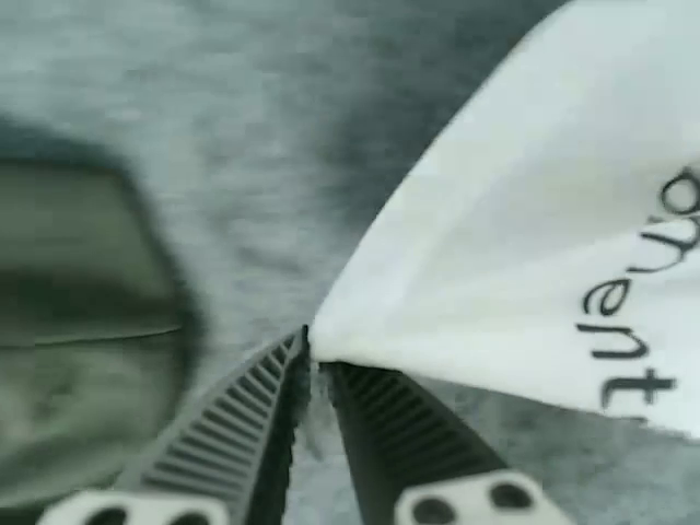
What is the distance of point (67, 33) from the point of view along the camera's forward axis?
12.0 centimetres

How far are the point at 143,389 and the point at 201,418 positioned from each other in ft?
0.20

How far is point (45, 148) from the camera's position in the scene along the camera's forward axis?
0.13 metres

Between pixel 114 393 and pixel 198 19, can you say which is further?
pixel 114 393

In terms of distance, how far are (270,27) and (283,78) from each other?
1.2 centimetres

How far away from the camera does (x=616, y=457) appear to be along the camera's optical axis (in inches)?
7.86

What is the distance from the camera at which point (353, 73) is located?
0.13 meters

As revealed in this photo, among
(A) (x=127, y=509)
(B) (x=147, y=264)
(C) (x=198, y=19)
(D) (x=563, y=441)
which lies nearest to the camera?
(A) (x=127, y=509)

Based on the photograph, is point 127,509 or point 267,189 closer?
point 127,509

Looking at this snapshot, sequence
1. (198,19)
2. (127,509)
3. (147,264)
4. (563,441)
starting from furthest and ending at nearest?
(563,441)
(147,264)
(198,19)
(127,509)

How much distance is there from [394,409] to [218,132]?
0.09 m

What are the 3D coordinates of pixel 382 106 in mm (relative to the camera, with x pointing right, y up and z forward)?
(9, 42, 131)

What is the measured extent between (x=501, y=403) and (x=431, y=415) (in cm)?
9.9

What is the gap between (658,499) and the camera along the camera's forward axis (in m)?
0.21

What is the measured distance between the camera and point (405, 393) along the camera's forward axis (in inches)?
4.13

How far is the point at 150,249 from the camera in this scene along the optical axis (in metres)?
0.14

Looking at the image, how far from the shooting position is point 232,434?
90mm

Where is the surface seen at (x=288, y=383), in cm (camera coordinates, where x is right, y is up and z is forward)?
(-1.3, -2.6, 10.7)

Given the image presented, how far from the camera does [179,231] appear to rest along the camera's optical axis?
0.14 m

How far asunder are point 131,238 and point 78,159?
26 millimetres

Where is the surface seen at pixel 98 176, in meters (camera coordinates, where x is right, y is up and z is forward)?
(-0.066, 0.023, 0.131)

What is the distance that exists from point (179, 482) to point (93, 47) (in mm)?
104
